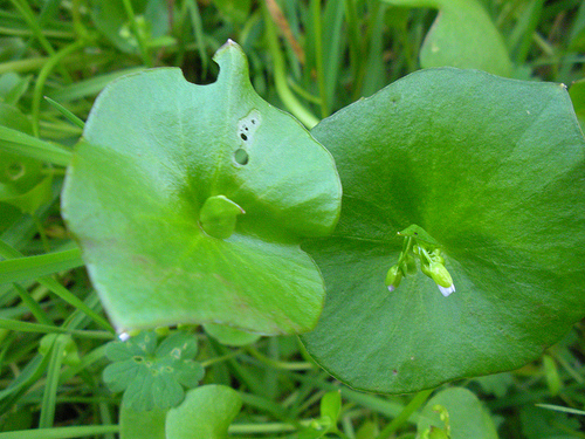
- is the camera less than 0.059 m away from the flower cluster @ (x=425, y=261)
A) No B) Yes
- A
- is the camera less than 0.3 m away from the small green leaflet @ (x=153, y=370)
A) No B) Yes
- B
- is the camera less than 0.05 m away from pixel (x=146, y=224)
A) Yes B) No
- B
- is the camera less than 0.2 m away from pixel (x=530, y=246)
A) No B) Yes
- B
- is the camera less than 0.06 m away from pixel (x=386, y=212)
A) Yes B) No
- B
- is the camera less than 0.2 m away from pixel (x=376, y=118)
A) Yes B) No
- A
